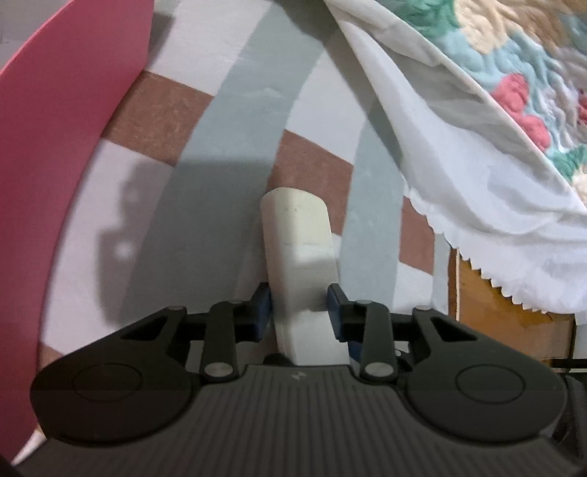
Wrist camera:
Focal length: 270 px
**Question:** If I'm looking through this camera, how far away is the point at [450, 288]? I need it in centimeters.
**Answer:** The point at [450, 288] appears at a camera distance of 26.2 centimeters.

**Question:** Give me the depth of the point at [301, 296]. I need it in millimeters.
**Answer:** Seen from the camera, the point at [301, 296] lies at a depth of 137 millimeters.

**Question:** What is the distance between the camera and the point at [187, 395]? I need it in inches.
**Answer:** Looking through the camera, the point at [187, 395] is about 1.9 inches away.

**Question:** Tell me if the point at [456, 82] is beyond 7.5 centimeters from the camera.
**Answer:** Yes.

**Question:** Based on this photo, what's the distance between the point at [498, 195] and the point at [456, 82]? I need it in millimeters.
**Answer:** The point at [456, 82] lies at a distance from the point at [498, 195] of about 151 millimeters.

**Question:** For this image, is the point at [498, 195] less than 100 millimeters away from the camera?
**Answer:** No.

